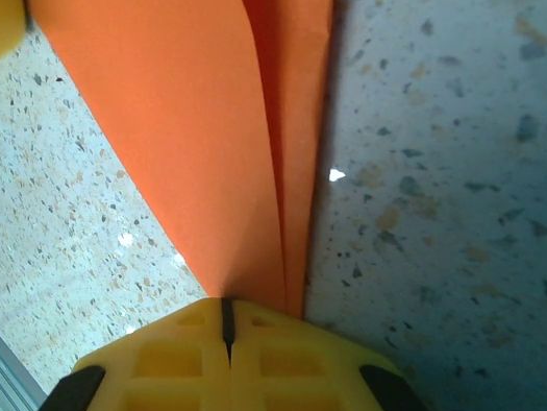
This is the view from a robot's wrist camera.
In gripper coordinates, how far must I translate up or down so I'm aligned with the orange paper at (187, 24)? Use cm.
6.3 up
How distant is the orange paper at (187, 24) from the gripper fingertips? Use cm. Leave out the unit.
6.4
